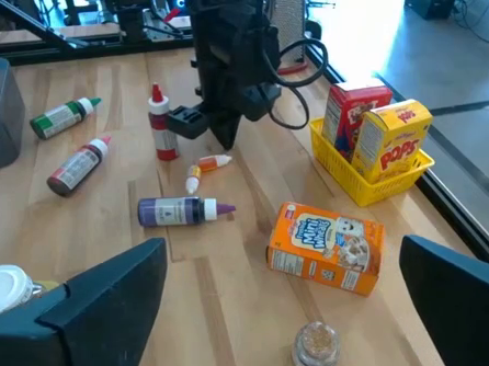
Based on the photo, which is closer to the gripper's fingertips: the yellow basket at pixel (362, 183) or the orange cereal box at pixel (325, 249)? orange cereal box
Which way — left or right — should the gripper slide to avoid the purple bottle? right
